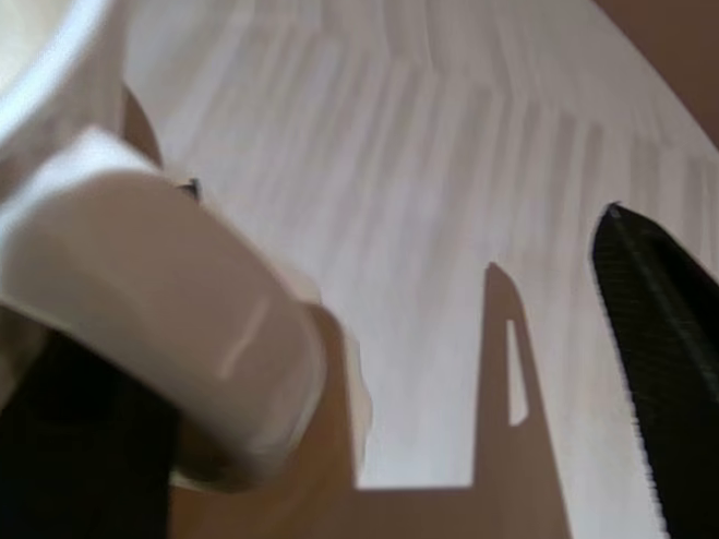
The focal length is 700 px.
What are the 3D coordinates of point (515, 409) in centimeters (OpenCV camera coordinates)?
(3.5, 3.2, 16.1)

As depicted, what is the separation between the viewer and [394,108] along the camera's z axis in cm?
18.7

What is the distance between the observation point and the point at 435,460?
0.150 metres

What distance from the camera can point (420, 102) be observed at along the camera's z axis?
191mm

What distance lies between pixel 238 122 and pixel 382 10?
0.061 meters

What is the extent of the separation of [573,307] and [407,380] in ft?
0.165

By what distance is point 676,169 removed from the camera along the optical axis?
0.212 m

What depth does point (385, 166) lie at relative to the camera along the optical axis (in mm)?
179

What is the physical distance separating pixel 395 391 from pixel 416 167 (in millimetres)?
60

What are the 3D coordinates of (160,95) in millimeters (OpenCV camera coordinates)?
(-48, -42, 167)

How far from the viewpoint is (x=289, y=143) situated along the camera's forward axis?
0.566ft

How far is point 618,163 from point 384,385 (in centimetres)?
10.4

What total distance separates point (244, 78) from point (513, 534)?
0.124 meters

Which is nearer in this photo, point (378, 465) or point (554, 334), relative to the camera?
point (378, 465)

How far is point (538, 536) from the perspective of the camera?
0.492ft

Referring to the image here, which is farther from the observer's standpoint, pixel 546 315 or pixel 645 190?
pixel 645 190

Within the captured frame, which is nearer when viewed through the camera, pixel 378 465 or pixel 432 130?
pixel 378 465

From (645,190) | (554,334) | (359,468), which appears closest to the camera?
(359,468)

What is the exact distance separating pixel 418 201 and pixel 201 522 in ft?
0.295

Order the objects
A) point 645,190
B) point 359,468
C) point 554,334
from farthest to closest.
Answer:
point 645,190, point 554,334, point 359,468

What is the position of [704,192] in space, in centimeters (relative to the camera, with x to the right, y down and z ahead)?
(10.4, -2.3, 21.2)

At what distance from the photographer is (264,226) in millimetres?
161

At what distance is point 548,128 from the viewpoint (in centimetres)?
20.2
